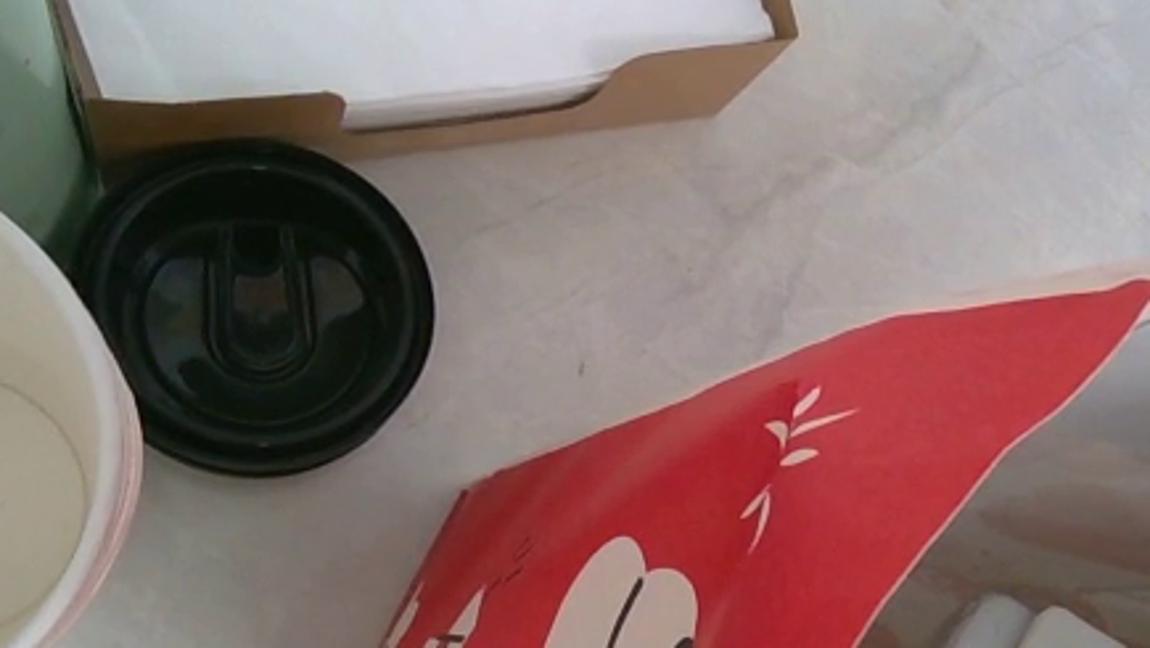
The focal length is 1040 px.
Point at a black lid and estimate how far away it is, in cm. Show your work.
Pixel: (252, 276)
Edge pixels: (197, 151), (335, 460)
Size in the image = sqrt((335 - 197)^2 + (460 - 151)^2) = 338 px
Real size ≈ 8.9 cm
Distance from the camera = focal length * real size / size in the image = 1040 * 8.9 / 338 = 27.4 cm
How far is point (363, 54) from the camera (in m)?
0.285
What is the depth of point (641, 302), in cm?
35.7
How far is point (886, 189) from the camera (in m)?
0.406
